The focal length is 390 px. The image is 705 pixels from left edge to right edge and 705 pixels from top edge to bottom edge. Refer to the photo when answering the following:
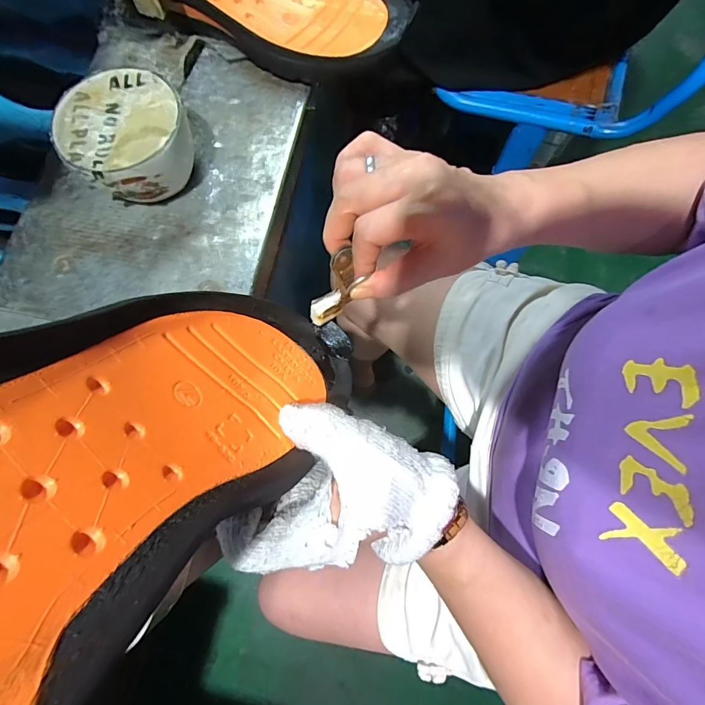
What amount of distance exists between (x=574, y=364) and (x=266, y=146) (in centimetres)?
34.2

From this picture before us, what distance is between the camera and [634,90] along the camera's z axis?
4.251ft

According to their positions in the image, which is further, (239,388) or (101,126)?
(101,126)

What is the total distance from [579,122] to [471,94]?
15.5 cm

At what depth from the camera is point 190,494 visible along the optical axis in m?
0.147

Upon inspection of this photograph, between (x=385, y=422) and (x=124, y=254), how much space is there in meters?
0.753

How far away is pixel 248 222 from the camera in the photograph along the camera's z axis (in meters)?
0.364

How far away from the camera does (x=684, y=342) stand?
20.9 cm

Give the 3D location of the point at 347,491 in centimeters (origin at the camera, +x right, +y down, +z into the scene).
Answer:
(-0.2, 7.1, 19.8)

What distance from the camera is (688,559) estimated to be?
0.574 feet

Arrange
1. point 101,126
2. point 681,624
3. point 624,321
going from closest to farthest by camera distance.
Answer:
point 681,624, point 624,321, point 101,126

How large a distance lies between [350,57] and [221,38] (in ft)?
0.469

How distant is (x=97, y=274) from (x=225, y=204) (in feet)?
0.439

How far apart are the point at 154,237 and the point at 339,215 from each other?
0.223 meters

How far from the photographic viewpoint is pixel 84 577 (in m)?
0.107

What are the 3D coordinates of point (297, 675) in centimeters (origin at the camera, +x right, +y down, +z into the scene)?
(-12.6, 73.9, 88.3)

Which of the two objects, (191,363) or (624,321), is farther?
(624,321)

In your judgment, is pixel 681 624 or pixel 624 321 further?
pixel 624 321

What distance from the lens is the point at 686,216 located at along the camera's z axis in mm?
275

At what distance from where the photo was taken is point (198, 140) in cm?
38.8

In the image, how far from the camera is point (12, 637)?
0.090 m

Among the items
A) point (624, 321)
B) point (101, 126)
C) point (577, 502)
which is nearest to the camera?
point (577, 502)

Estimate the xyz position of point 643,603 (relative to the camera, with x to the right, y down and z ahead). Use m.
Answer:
(0.138, 0.119, 0.183)
